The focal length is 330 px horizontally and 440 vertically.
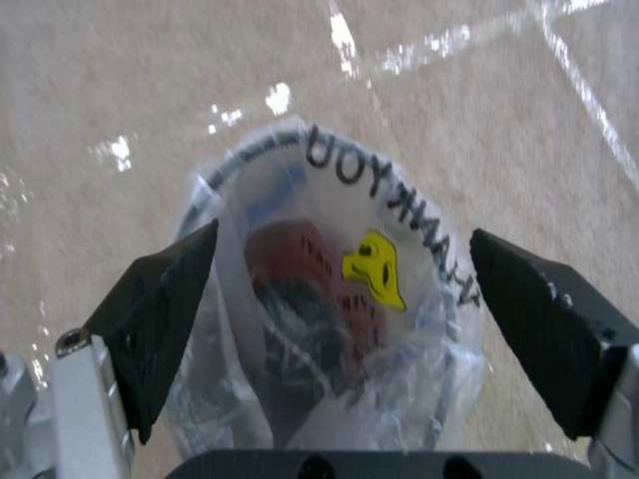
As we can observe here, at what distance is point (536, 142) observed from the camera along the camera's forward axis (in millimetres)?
701

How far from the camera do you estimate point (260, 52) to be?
621 mm

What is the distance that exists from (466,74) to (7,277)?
864mm

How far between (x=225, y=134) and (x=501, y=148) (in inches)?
21.88

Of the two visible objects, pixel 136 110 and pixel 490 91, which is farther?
pixel 490 91

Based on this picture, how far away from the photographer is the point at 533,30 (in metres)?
0.803

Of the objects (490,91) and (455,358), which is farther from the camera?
(490,91)

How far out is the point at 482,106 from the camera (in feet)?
2.290

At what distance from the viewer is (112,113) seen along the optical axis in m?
0.529

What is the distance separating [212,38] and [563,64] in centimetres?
82.0

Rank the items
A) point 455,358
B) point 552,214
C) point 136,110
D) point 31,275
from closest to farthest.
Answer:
point 455,358
point 31,275
point 136,110
point 552,214

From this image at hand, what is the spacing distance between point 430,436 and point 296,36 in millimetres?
594

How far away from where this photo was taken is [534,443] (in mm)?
516

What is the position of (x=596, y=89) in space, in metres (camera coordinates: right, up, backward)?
(0.674, 0.267, -0.788)

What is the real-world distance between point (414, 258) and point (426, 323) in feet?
0.144

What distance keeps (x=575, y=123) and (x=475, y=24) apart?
285mm

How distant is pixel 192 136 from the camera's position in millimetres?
548

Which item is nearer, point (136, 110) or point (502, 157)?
point (136, 110)

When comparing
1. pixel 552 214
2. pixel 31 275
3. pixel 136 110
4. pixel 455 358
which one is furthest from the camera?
pixel 552 214

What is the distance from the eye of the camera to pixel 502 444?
0.507 metres

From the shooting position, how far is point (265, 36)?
2.079 feet

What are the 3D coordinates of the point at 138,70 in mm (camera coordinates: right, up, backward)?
(-315, 214, -560)

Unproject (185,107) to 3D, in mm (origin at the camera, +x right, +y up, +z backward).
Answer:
(-232, 166, -559)
